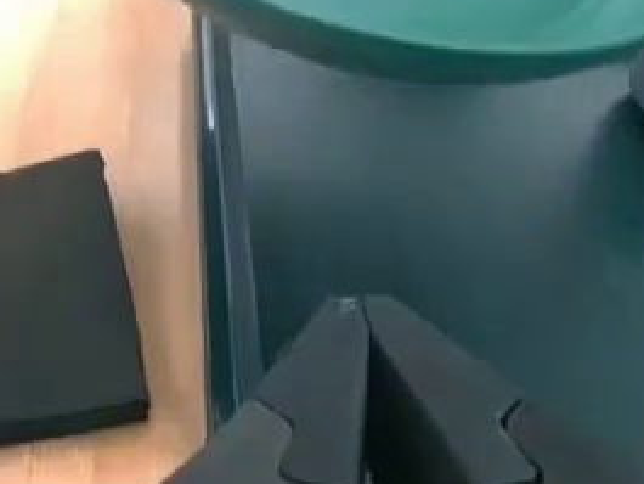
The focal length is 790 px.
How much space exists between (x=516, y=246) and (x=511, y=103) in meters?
0.12

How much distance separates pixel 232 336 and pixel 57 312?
2.40 inches

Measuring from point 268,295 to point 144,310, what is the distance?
4.6cm

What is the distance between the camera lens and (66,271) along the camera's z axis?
277 mm

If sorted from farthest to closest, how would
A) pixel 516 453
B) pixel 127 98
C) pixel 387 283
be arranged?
pixel 127 98
pixel 387 283
pixel 516 453

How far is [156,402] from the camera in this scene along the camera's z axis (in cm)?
25.3

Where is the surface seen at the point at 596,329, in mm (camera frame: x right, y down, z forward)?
(109, 35, 318)

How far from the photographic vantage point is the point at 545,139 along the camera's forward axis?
414 mm

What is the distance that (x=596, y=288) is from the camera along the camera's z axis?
33.6 cm

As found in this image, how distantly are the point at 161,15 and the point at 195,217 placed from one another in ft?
0.53

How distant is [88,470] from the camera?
0.23 m

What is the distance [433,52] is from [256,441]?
0.16m

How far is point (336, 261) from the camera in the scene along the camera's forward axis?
0.31 meters

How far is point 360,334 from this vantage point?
92 mm

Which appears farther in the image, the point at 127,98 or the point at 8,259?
the point at 127,98

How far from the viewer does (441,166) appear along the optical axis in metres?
0.38

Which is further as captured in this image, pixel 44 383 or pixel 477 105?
pixel 477 105

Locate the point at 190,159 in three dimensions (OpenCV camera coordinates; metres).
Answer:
(-0.058, -0.037, 0.343)

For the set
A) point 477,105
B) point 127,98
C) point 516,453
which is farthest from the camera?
point 477,105

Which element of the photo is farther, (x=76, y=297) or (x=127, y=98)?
(x=127, y=98)

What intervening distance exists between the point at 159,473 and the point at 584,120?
31.0cm

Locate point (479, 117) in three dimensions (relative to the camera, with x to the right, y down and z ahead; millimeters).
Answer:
(83, -66, 414)

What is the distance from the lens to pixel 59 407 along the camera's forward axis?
23.9 cm
